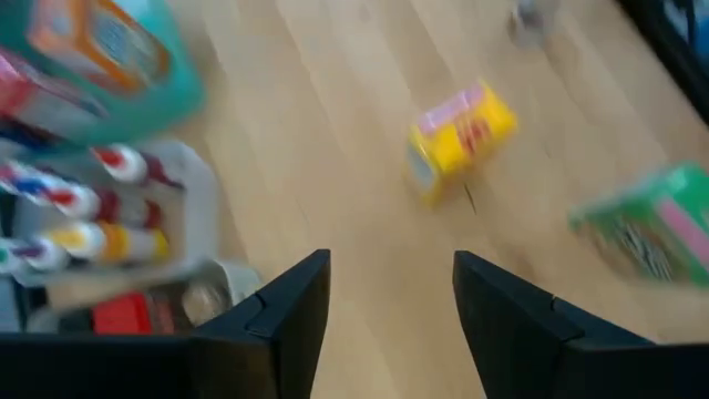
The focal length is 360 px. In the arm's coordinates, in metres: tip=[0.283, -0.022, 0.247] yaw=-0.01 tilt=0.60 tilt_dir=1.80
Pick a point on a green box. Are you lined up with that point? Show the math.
Green box: at (644, 225)
Going straight down, the gripper lands at: (410, 281)
Gap right in the picture ~ 0.164 m
Gap up in the picture ~ 0.035 m
Picture right, in the arm's axes = (cos(yaw), sin(yaw)) = (cos(-0.01), sin(-0.01)) = (1.000, -0.010)
Picture up, in the arm's axes = (-sin(yaw), cos(yaw)) = (0.010, 1.000)
Move = gap right * picture right + gap up * picture up = 0.164 * (1.000, -0.010) + 0.035 * (0.010, 1.000) = (0.164, 0.033) m
Goal = tip + move = (0.283, -0.022) + (0.164, 0.033) = (0.447, 0.011) m
Distance to move = sqrt(0.164**2 + 0.033**2) = 0.167 m
Lined up (within 0.02 m)? 0.167 >= 0.02, so no
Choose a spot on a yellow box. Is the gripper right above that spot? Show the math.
Yellow box: at (463, 128)
Going straight down, the gripper lands at: (410, 281)
Gap right in the picture ~ 0.043 m
Gap up in the picture ~ 0.101 m
Picture right, in the arm's axes = (cos(yaw), sin(yaw)) = (cos(-0.01), sin(-0.01)) = (1.000, -0.010)
Picture up, in the arm's axes = (-sin(yaw), cos(yaw)) = (0.010, 1.000)
Move = gap right * picture right + gap up * picture up = 0.043 * (1.000, -0.010) + 0.101 * (0.010, 1.000) = (0.044, 0.101) m
Goal = tip + move = (0.283, -0.022) + (0.044, 0.101) = (0.327, 0.079) m
Distance to move = sqrt(0.044**2 + 0.101**2) = 0.110 m
Lined up (within 0.02 m)? 0.110 >= 0.02, so no
